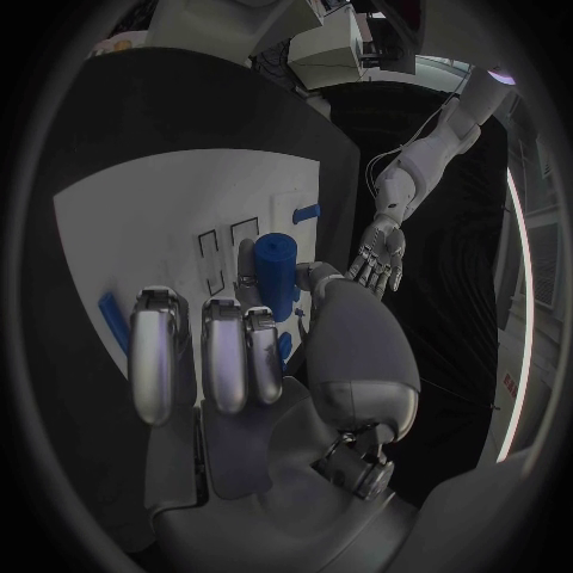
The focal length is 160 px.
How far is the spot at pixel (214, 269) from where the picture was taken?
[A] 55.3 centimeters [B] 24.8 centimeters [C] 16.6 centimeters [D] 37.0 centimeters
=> [C]
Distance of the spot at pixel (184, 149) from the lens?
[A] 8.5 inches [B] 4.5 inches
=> [B]
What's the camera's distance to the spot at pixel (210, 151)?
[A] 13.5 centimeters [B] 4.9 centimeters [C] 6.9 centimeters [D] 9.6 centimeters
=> [A]
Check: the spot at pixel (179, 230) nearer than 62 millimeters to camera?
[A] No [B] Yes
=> [A]
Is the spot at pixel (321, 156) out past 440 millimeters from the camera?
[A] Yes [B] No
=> [B]
